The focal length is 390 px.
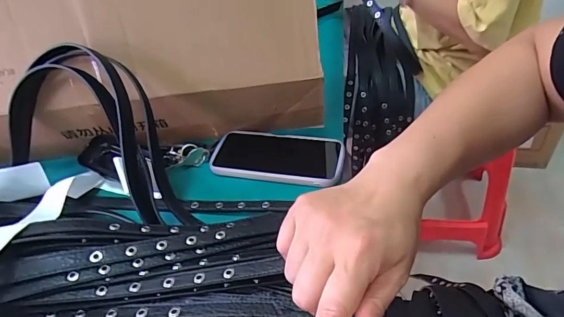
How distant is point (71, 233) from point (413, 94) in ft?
2.288

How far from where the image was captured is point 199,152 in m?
0.529

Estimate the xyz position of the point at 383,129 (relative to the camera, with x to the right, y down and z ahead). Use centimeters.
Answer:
(22.1, -6.4, 83.9)

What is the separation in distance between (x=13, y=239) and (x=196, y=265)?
0.175 metres

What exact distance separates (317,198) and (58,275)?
10.37 inches

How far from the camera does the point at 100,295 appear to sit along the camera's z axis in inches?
14.01

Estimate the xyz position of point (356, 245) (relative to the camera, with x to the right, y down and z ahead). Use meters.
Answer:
(0.043, 0.050, 0.221)

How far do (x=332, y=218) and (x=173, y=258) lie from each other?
20.4 cm

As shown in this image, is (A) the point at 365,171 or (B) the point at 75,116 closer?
(A) the point at 365,171

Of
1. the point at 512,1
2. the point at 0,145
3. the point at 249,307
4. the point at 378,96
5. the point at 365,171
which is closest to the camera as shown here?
the point at 365,171

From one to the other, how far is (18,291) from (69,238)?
0.059 meters

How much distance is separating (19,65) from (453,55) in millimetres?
771

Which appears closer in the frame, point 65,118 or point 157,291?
point 157,291

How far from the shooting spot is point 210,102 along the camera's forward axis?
1.649ft

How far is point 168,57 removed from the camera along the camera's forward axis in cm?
47.5

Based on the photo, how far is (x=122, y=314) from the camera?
1.128 ft

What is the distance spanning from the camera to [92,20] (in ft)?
1.508

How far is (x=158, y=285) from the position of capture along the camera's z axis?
35.5 cm

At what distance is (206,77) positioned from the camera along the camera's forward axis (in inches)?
18.72

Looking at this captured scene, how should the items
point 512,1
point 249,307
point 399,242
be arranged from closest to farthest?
point 399,242 → point 249,307 → point 512,1

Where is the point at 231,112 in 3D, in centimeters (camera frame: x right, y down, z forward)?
(-6.9, -6.3, 52.7)

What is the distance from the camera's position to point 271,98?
19.87 inches

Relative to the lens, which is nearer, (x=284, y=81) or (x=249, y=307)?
(x=249, y=307)
